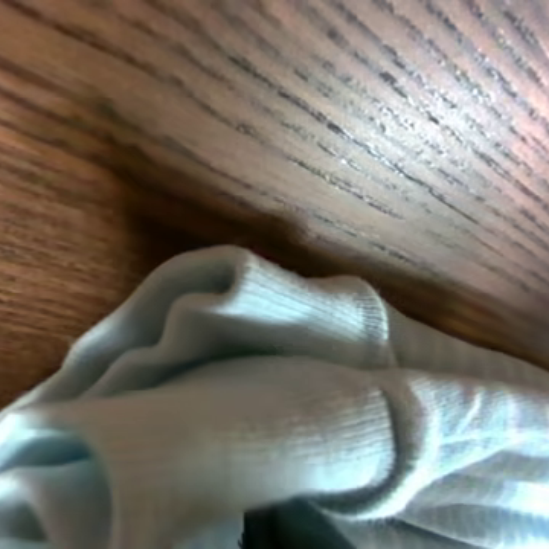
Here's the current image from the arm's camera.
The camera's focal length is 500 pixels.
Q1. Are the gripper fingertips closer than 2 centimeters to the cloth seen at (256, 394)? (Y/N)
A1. N.

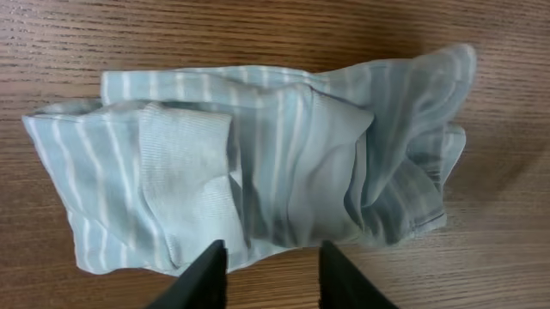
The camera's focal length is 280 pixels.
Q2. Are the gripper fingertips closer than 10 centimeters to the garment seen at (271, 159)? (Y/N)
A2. Y.

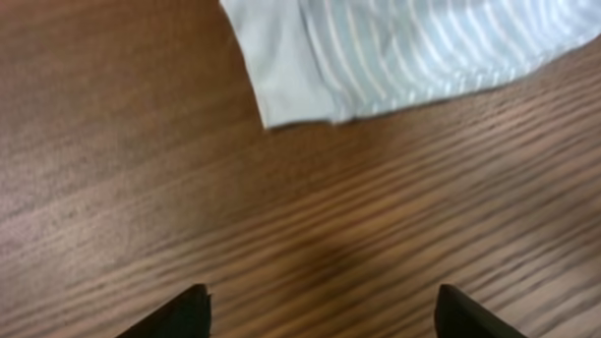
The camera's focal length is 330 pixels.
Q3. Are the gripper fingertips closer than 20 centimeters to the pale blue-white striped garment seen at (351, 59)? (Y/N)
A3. Y.

